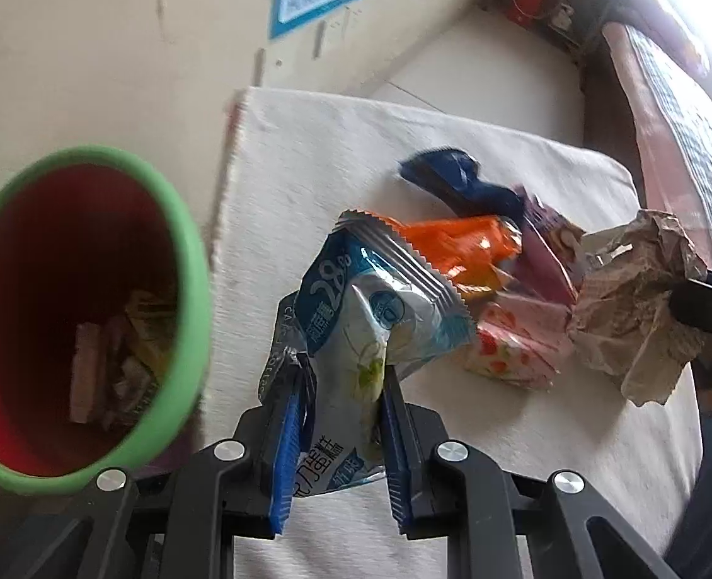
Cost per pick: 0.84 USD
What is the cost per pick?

0.84 USD

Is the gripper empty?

No, it is holding a wrapper.

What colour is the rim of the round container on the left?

Green

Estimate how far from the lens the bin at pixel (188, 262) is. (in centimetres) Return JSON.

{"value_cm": 20.9}

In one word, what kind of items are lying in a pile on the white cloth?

Wrappers

